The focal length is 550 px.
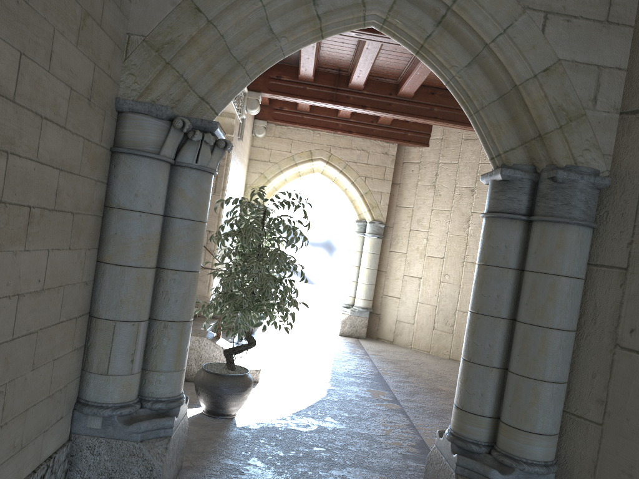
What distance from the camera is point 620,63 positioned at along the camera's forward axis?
94.1 inches

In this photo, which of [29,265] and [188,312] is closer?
[29,265]

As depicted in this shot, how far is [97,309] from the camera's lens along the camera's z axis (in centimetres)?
230

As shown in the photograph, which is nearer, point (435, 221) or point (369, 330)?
point (435, 221)

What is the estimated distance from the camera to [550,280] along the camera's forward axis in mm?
2399

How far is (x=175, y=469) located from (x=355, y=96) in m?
4.97

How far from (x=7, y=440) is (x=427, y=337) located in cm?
659

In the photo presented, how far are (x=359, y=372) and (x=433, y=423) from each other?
1.54 metres

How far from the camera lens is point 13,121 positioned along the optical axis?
1513mm

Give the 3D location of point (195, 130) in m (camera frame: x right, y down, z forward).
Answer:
(-0.54, -0.59, 2.41)

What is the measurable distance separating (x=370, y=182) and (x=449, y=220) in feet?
4.26

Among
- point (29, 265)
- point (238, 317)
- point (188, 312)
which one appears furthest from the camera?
point (238, 317)

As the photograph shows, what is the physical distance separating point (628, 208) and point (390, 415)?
8.69 feet

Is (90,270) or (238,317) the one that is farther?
(238,317)

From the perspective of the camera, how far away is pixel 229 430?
357cm

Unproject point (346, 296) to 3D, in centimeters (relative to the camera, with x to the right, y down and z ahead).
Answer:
(40, 48, 840)

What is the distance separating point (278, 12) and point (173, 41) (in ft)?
1.56

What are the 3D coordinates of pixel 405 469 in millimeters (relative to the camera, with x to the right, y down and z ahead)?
(519, 1238, 3342)

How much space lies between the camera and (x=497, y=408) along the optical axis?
2.57 m

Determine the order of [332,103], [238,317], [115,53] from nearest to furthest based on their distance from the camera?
[115,53]
[238,317]
[332,103]

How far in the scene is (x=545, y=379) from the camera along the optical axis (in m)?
2.40

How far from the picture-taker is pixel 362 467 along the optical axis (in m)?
3.28

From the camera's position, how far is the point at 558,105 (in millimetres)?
2385
